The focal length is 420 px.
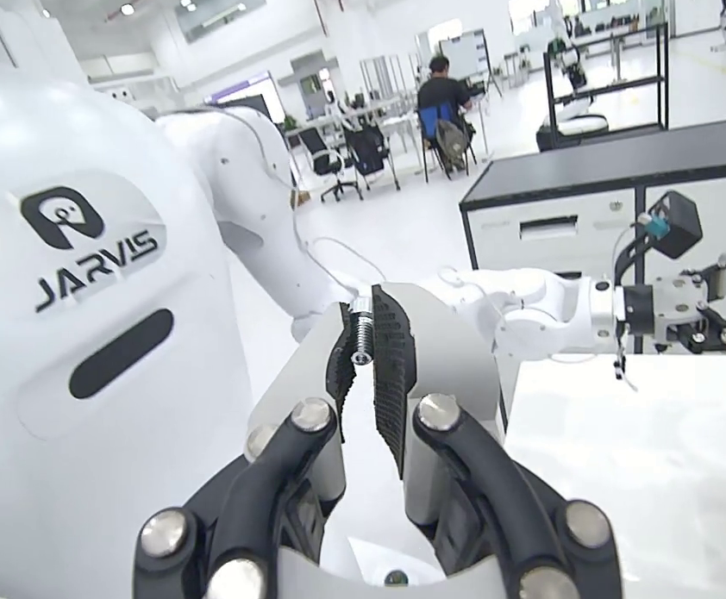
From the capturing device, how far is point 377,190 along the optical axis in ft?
17.260

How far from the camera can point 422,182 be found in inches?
197.22

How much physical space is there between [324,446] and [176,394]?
22.5cm

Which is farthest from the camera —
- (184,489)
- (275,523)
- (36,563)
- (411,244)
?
(411,244)

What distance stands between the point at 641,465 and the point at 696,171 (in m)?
0.586

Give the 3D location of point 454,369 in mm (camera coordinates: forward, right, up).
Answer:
(97, 21, -17)

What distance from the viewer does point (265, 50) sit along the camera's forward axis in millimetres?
6195

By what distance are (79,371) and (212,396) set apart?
9.7 centimetres

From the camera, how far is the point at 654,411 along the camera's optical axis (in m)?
0.553

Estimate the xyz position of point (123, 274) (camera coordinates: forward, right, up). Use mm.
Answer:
(236, -131, 13)

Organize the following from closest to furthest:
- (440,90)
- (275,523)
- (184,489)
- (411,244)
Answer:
(275,523), (184,489), (411,244), (440,90)

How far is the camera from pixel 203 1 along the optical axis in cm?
600.3

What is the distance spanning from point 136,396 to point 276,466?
0.212 meters

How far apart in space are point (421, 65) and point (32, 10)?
449.1 centimetres

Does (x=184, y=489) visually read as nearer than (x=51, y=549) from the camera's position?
No

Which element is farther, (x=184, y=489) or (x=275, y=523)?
(x=184, y=489)

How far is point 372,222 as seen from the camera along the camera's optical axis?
4252mm

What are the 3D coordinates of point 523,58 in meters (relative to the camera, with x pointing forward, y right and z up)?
(5.421, 2.122, 3.261)

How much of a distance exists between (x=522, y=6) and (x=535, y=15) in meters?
0.207

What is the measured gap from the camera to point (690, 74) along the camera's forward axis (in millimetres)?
4220

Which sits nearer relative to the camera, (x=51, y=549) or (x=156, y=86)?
(x=51, y=549)

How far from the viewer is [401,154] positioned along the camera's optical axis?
17.524 feet

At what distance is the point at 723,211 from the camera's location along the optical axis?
721 mm
